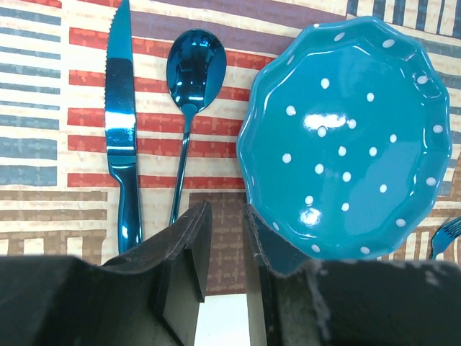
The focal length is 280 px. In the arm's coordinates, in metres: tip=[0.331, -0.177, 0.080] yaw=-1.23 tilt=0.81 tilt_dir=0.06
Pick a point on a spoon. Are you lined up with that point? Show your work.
Spoon: pixel (196, 64)
Spot straight below the gripper: (203, 185)
Error right in the picture ≈ -0.008 m
Error up in the picture ≈ 0.082 m
Picture right, in the arm's axes = (cos(yaw), sin(yaw)) = (cos(-1.23), sin(-1.23)) = (0.334, -0.942)
Picture up, in the arm's axes = (-sin(yaw), cos(yaw)) = (0.942, 0.334)
Move = error right · picture right + error up · picture up = -0.008 · (0.334, -0.942) + 0.082 · (0.942, 0.334) = (0.075, 0.035) m
Target = tip + move = (0.331, -0.177) + (0.075, 0.035) = (0.406, -0.142) m
Length of the move = √(0.075² + 0.035²) = 0.083 m
Lined up (within 0.02 m)? 0.083 ≥ 0.02, so no
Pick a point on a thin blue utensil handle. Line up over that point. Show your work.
Thin blue utensil handle: pixel (122, 166)
Spot straight below the gripper: (203, 185)
Error right in the picture ≈ -0.057 m
Error up in the picture ≈ 0.016 m
Picture right, in the arm's axes = (cos(yaw), sin(yaw)) = (cos(-1.23), sin(-1.23)) = (0.334, -0.942)
Picture up, in the arm's axes = (-sin(yaw), cos(yaw)) = (0.942, 0.334)
Move = error right · picture right + error up · picture up = -0.057 · (0.334, -0.942) + 0.016 · (0.942, 0.334) = (-0.004, 0.059) m
Target = tip + move = (0.331, -0.177) + (-0.004, 0.059) = (0.327, -0.118) m
Length of the move = √((-0.004)² + 0.059²) = 0.059 m
Lined up before moving (within 0.02 m)? 0.059 ≥ 0.02, so no
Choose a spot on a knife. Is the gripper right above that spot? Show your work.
Knife: pixel (120, 112)
Spot straight below the gripper: (203, 185)
Error right in the picture ≈ -0.057 m
Error up in the picture ≈ 0.053 m
Picture right, in the arm's axes = (cos(yaw), sin(yaw)) = (cos(-1.23), sin(-1.23)) = (0.334, -0.942)
Picture up, in the arm's axes = (-sin(yaw), cos(yaw)) = (0.942, 0.334)
Move = error right · picture right + error up · picture up = -0.057 · (0.334, -0.942) + 0.053 · (0.942, 0.334) = (0.031, 0.071) m
Target = tip + move = (0.331, -0.177) + (0.031, 0.071) = (0.362, -0.106) m
Length of the move = √(0.031² + 0.071²) = 0.077 m
Lined up (within 0.02 m)? 0.077 ≥ 0.02, so no
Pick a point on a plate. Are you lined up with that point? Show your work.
Plate: pixel (344, 140)
Spot straight below the gripper: (203, 185)
Error right in the picture ≈ 0.119 m
Error up in the picture ≈ 0.034 m
Picture right, in the arm's axes = (cos(yaw), sin(yaw)) = (cos(-1.23), sin(-1.23)) = (0.334, -0.942)
Picture up, in the arm's axes = (-sin(yaw), cos(yaw)) = (0.942, 0.334)
Move = error right · picture right + error up · picture up = 0.119 · (0.334, -0.942) + 0.034 · (0.942, 0.334) = (0.072, -0.101) m
Target = tip + move = (0.331, -0.177) + (0.072, -0.101) = (0.403, -0.278) m
Length of the move = √(0.072² + (-0.101)²) = 0.124 m
Lined up (within 0.02 m)? 0.124 ≥ 0.02, so no
